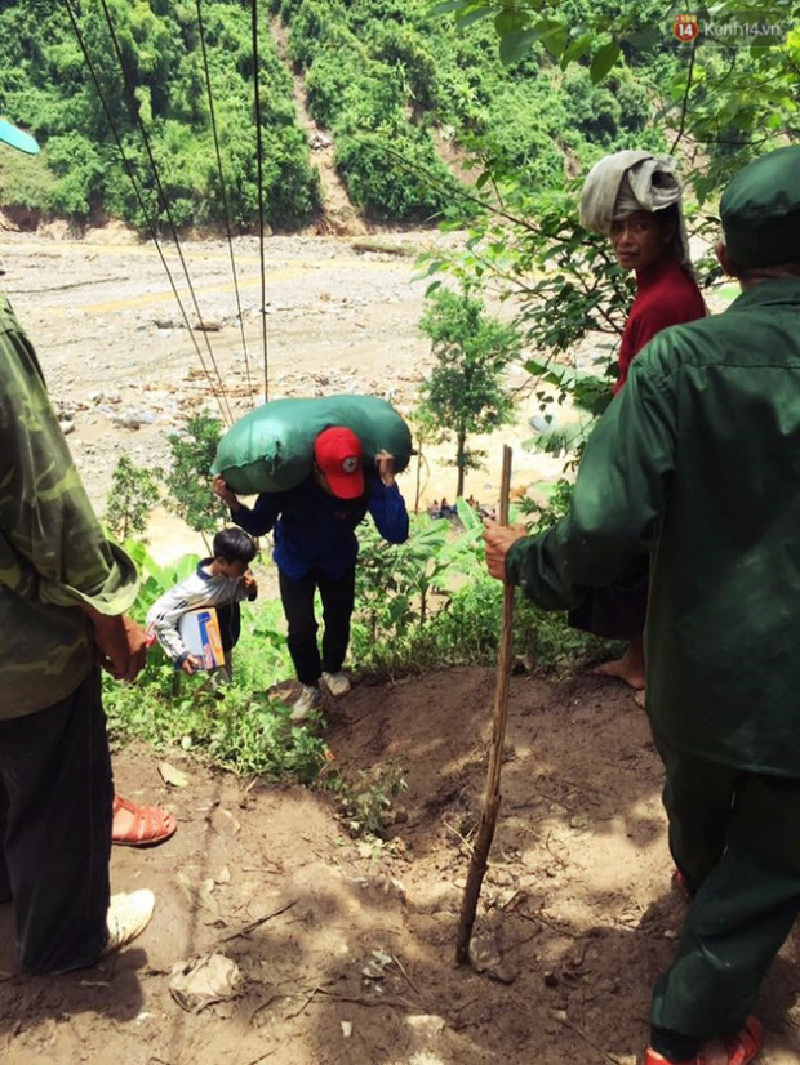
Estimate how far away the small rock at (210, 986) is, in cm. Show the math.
Opposite edges: (170, 995), (238, 967)
Physical span: about 19.2 cm
Span in the image = sqrt((238 - 170)^2 + (995 - 967)^2) = 74 px
Focal length: about 860 px
Depth = focal length * physical span / span in the image = 860 * 19.2 / 74 = 223.1 cm
